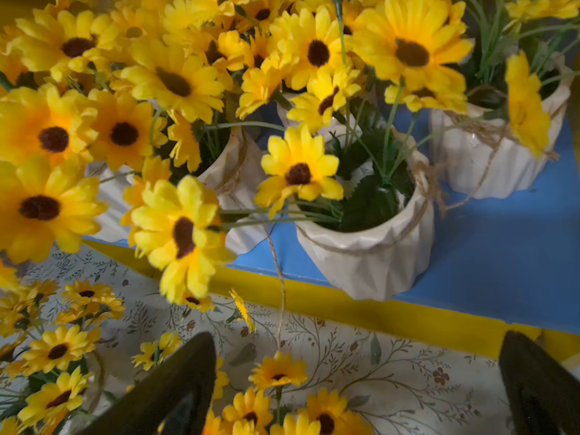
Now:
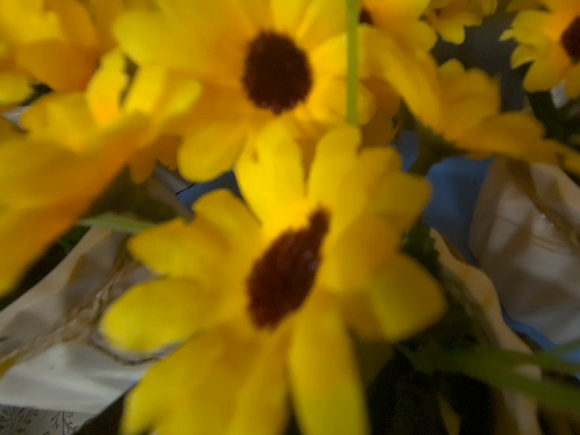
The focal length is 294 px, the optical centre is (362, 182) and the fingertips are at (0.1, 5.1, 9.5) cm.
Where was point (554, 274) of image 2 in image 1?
[458, 144]
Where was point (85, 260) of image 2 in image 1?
[228, 155]
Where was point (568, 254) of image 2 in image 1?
[459, 131]
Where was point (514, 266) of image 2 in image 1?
[443, 148]
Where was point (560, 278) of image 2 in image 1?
[460, 145]
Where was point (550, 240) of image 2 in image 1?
[451, 127]
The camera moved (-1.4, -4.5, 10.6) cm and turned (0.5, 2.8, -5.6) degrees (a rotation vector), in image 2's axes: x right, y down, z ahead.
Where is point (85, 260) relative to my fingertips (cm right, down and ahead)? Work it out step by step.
Match in image 1: (228, 155)
Lens distortion: small
Without the rotation = (228, 155) rotated by (-0.5, -2.8, 5.6) degrees = (214, 143)
Parallax in x = 214 − 85 = 129 px
Pixels from centre = 214 − 362 = -148 px
Depth = (focal length × move right − pixels from centre × move ahead) ÷ parallax = (294 × (-1.4) − (-148) × 10.6) ÷ 129 = (-411.6 − (-1568.8)) ÷ 129 = 1157.2 ÷ 129 = 9.0 cm
Right of the camera ≈ -8.5 cm
Down from the camera ≈ 2.2 cm
From the fingertips = (right, down, depth) − fingertips = (-8.5, 2.2, 9.0) − (0.1, 5.1, 9.5) = (-8.6, -2.9, -0.5) cm
Between the fingers? no
